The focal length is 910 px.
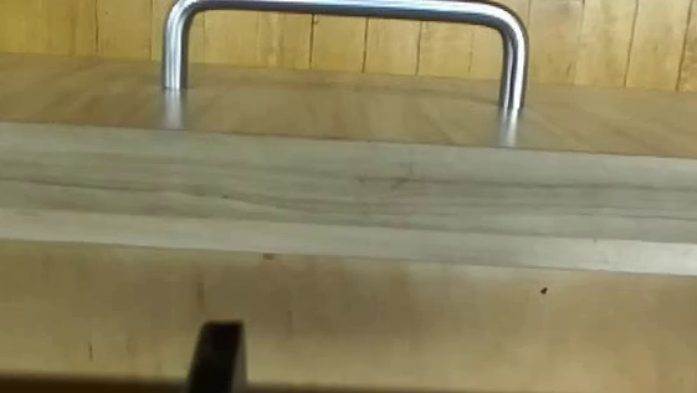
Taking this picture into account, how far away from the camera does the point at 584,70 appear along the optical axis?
1057mm

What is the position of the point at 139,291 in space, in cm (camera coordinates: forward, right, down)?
(32.2, -7.5, 3.4)

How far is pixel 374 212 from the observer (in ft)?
0.675

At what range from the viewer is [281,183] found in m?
0.203

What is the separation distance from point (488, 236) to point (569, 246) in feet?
0.064

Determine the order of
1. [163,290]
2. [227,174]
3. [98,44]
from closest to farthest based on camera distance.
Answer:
[227,174] < [163,290] < [98,44]

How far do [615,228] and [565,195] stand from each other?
1.4 cm

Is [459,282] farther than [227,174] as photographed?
Yes

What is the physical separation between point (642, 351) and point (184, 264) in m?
0.169

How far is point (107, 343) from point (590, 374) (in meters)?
0.177

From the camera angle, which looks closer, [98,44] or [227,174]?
[227,174]

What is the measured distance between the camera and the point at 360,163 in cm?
20.3

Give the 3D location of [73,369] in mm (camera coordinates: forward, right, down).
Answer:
(325, -100, 63)

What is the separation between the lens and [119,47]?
100.8 cm

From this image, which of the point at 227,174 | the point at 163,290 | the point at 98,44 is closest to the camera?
the point at 227,174

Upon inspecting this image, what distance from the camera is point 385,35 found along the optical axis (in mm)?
1028

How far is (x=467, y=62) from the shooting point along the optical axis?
104.4 cm

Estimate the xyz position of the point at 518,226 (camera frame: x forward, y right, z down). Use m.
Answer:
(0.211, 0.039, 0.007)

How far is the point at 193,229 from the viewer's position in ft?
0.673

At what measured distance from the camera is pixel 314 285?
32.6 cm

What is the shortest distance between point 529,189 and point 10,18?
90.3 cm

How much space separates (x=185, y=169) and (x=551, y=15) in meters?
0.896
